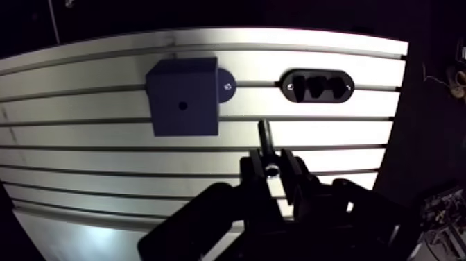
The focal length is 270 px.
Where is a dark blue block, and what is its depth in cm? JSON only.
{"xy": [182, 78], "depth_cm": 26.9}
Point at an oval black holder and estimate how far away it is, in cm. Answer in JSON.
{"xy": [309, 85], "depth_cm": 30.8}
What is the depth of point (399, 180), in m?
1.607
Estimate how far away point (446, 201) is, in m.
1.581
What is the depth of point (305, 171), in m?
0.147
